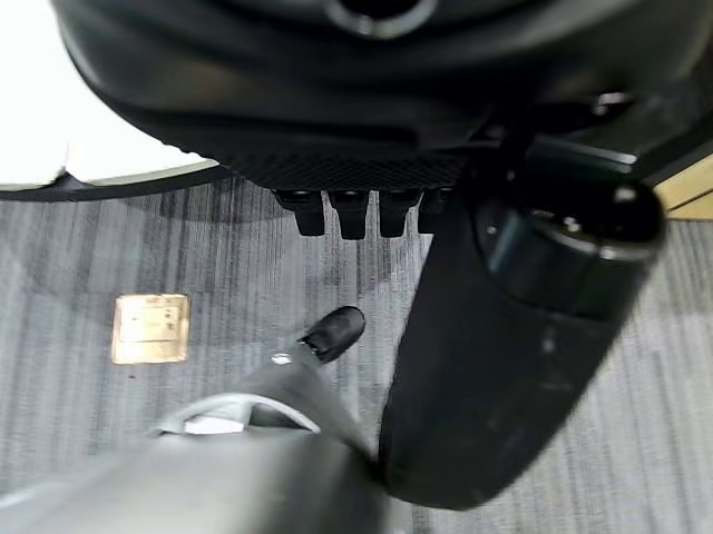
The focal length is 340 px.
I'm trying to figure out if pixel (500, 347) or pixel (380, 296) is closer to the camera. Which? Answer: pixel (500, 347)
distance from camera to pixel (178, 267)? Answer: 595 mm
depth of pixel (653, 330) Answer: 672 mm
As seen in the photo, which lies farther from the camera: pixel (167, 317) or pixel (662, 349)? Answer: pixel (662, 349)
What distance separates pixel (146, 340) from the camera? Answer: 563 mm
